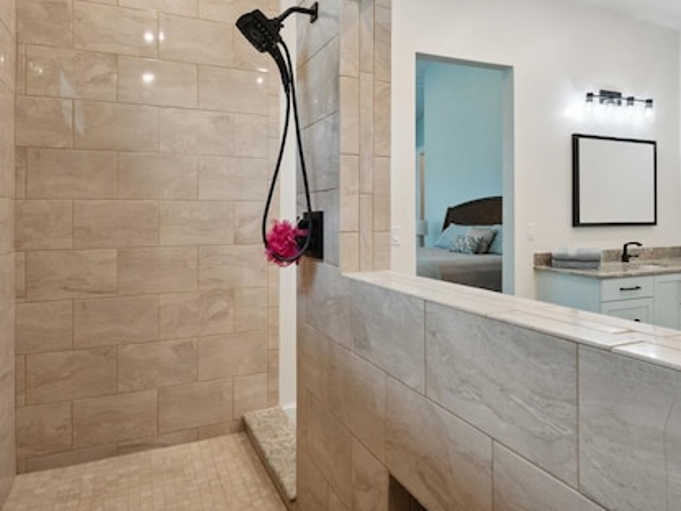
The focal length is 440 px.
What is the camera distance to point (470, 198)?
4.87 m

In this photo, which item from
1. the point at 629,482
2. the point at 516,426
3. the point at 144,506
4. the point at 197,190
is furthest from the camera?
the point at 197,190

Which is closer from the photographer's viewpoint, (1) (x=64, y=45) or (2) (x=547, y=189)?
(1) (x=64, y=45)

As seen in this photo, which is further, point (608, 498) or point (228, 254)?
point (228, 254)

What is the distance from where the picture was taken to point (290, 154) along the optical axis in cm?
270

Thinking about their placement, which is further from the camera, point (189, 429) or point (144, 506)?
point (189, 429)

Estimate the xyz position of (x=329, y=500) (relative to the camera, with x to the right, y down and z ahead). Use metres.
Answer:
(-0.04, 0.88, 1.67)

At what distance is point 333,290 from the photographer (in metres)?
1.59

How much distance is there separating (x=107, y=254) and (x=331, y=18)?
1777mm

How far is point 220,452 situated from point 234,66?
88.8 inches

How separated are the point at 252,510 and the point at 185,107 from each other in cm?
213

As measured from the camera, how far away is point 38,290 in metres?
2.35

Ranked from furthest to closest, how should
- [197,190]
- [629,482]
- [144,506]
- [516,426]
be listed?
[197,190] > [144,506] > [516,426] > [629,482]

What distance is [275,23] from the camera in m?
1.64

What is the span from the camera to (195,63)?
253cm

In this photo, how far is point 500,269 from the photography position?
11.8 ft

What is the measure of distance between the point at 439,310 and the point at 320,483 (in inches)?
42.5

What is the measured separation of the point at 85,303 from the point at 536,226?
10.2 ft

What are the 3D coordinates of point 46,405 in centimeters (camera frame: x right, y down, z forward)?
(-155, 78, 240)

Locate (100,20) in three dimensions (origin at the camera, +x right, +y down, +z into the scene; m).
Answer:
(-1.31, -1.29, 2.33)

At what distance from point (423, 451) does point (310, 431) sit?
829 millimetres

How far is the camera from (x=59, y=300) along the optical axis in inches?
94.1

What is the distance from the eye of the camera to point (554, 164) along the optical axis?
3.50 meters
